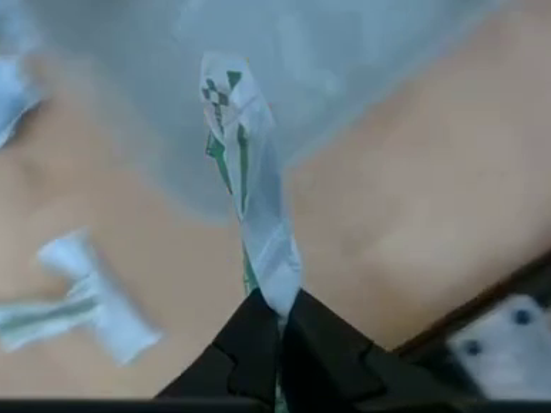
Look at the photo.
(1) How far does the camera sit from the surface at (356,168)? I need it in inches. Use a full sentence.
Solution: The camera is separated from the surface at (356,168) by 10.5 inches.
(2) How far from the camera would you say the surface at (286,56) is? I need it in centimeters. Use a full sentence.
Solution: The surface at (286,56) has a depth from the camera of 25.1 centimeters.
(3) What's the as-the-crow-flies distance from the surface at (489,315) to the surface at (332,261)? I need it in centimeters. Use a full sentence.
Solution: The surface at (332,261) lies at a distance from the surface at (489,315) of about 9.3 centimeters.
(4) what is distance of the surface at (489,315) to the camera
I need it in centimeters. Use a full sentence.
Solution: Seen from the camera, the surface at (489,315) lies at a depth of 27.2 centimeters.
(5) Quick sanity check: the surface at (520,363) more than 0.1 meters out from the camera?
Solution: Yep
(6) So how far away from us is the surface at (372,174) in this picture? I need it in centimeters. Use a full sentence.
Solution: The camera is separated from the surface at (372,174) by 26.8 centimeters.
